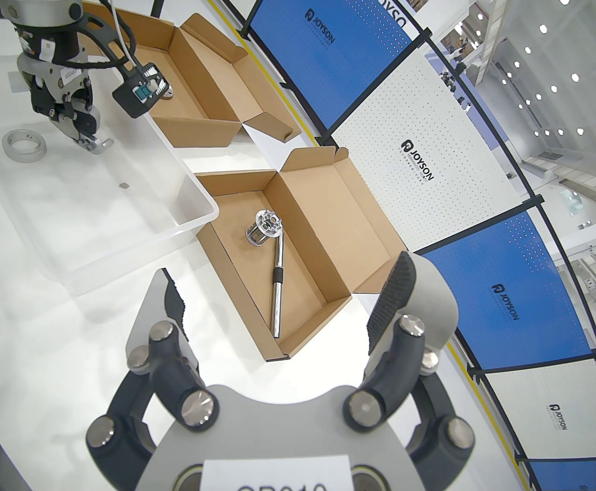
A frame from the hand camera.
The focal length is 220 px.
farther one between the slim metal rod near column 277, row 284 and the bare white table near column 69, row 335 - the slim metal rod
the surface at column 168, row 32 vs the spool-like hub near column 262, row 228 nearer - the spool-like hub near column 262, row 228
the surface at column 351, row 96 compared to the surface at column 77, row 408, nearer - the surface at column 77, row 408
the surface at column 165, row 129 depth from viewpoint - 39.2 cm
